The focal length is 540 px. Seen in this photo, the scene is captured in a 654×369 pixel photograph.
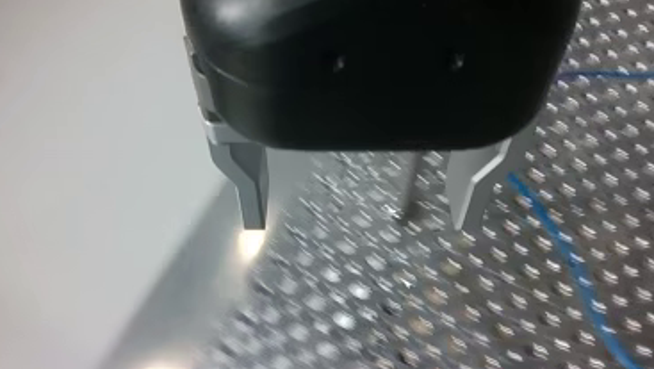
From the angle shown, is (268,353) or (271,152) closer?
(268,353)

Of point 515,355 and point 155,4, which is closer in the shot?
point 515,355

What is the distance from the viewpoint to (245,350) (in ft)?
1.020

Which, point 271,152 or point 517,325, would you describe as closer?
point 517,325

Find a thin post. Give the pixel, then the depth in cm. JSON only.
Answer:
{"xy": [410, 186], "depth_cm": 34.3}

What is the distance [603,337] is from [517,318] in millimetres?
47

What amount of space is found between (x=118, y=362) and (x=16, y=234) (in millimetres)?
111

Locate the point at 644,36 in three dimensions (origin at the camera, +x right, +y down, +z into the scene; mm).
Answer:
(220, -102, 383)

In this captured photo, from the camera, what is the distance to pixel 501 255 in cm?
32.6

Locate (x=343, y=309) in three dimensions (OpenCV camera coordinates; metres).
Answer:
(0.009, 0.074, 0.318)

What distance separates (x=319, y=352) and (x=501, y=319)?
106 mm

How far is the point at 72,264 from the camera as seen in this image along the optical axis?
1.099 feet

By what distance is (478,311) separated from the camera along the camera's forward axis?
0.314m

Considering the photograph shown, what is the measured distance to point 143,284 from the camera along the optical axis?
0.328 metres

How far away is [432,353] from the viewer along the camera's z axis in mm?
306

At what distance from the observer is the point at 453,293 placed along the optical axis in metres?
0.319

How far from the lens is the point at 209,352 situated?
31.1cm

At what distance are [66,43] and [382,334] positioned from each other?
306mm
